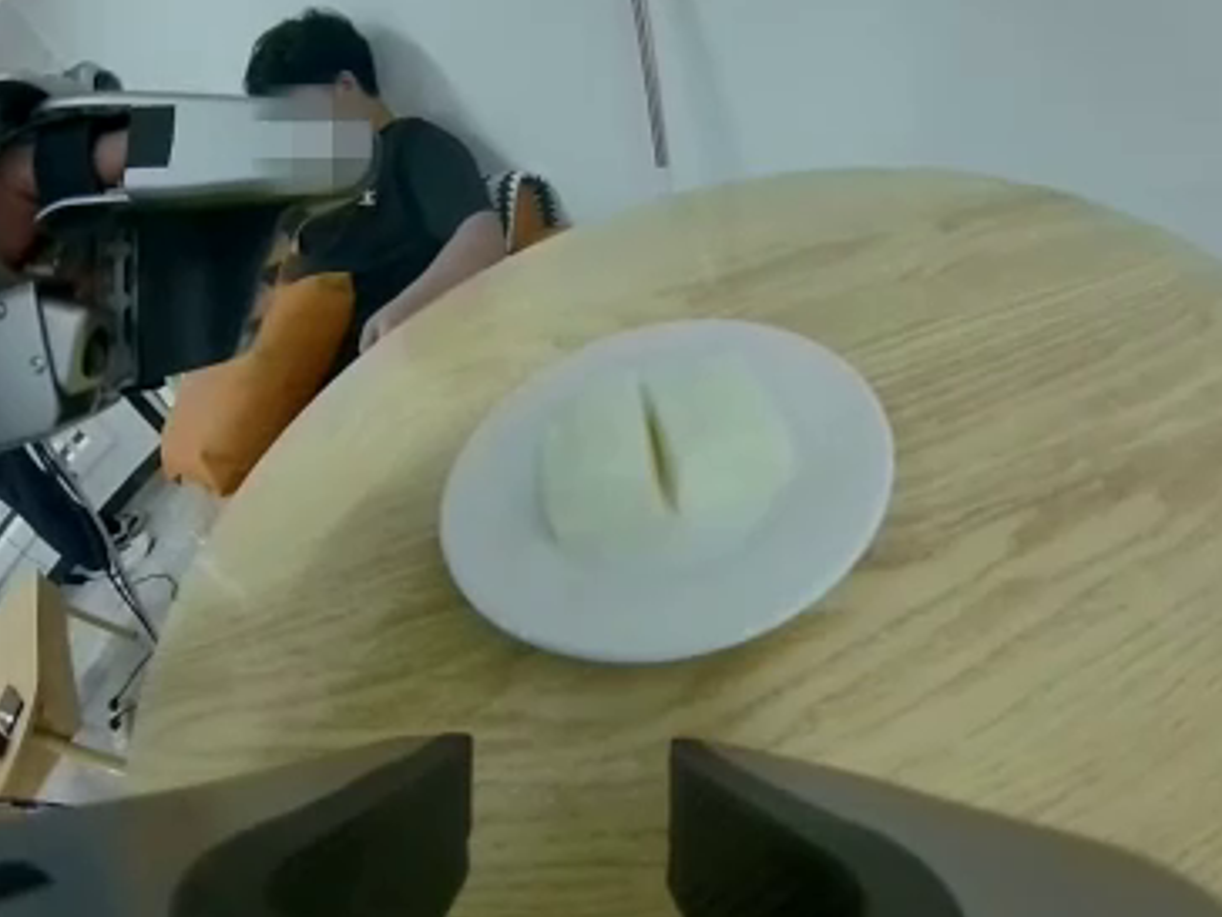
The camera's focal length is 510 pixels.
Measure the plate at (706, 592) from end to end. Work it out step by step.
Actual size: about 15.2 cm
Opposite edges: (445, 547), (891, 436)
Apparent size = sqrt((891 - 445)^2 + (547 - 436)^2) = 460 px
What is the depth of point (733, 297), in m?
0.24
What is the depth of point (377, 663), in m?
0.16
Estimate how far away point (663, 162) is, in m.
0.61
